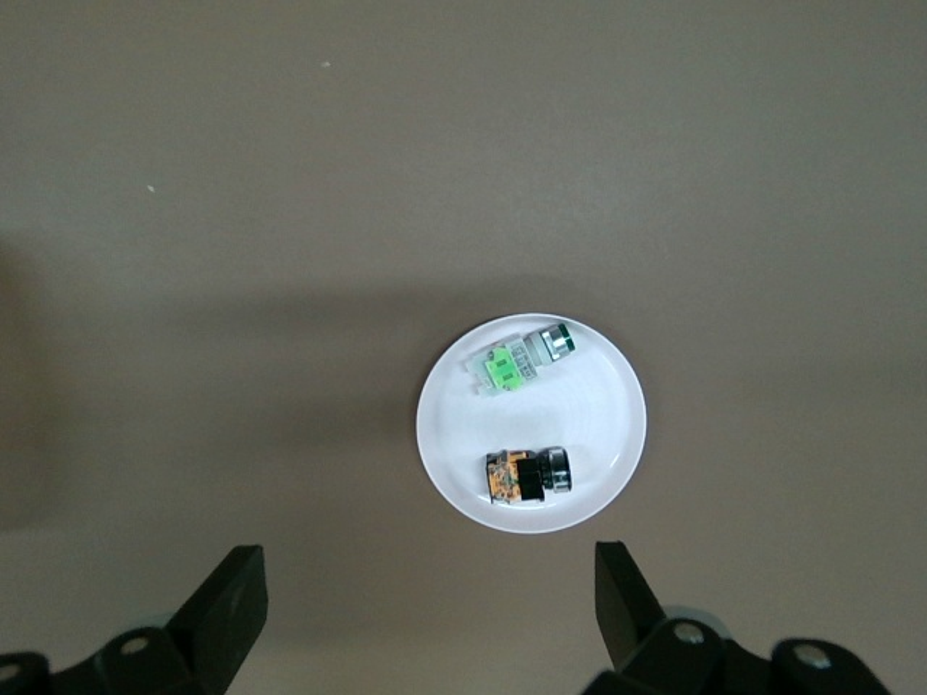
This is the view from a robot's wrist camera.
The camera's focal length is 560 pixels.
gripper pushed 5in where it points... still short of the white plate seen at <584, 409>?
yep

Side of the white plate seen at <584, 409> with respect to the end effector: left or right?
I'd say right.

